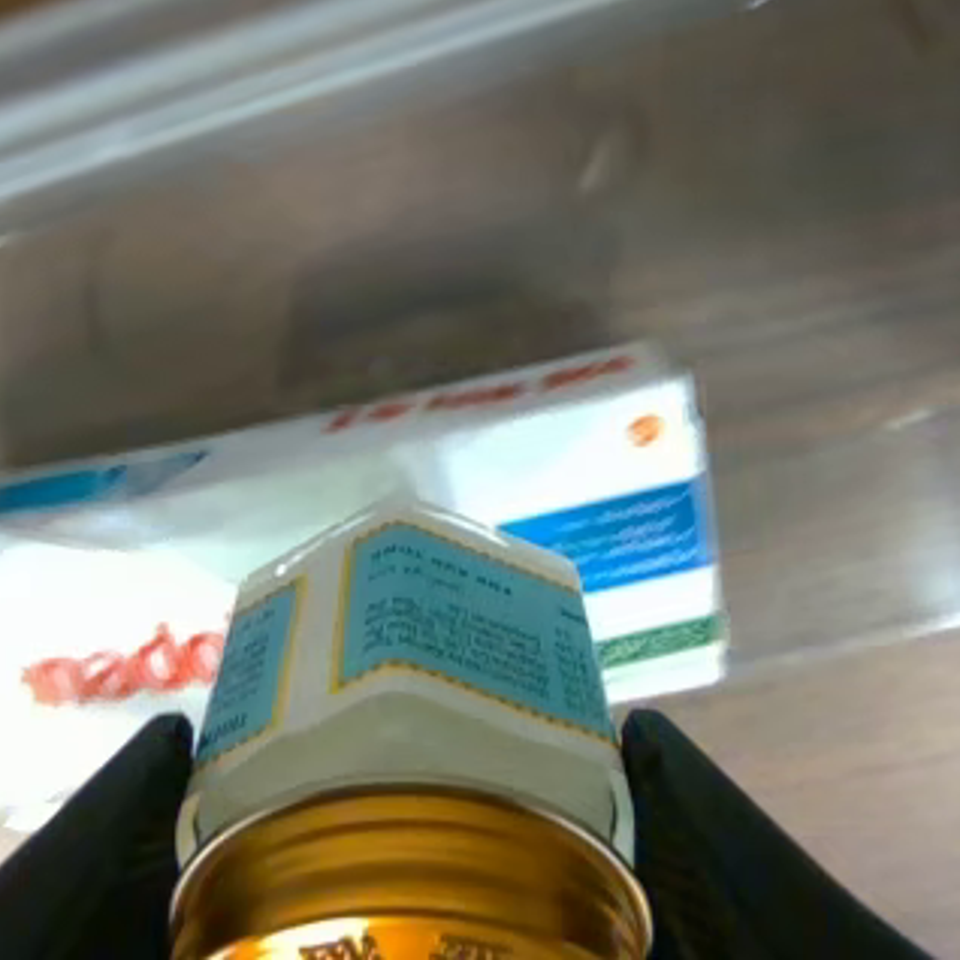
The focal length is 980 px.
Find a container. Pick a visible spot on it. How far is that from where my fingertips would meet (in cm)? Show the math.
Where the fingertips would meet: pixel (407, 766), depth ≈ 9.5 cm
Container: pixel (406, 810), depth ≈ 6.7 cm
Forward = object depth - fingertip depth = 6.7 - 9.5 = -2.8 cm
Right of the fingertips ≈ 0.0 cm
Down from the fingertips ≈ -0.7 cm
Straight-line distance = sqrt(forward^2 + right^2 + down^2) = sqrt((-2.8)^2 + 0.0^2 + (-0.7)^2) = 2.9 cm
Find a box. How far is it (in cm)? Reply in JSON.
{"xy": [49, 578], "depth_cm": 13.9}
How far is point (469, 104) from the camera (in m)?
0.148
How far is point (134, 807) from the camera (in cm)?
7.5
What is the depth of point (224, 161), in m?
0.153
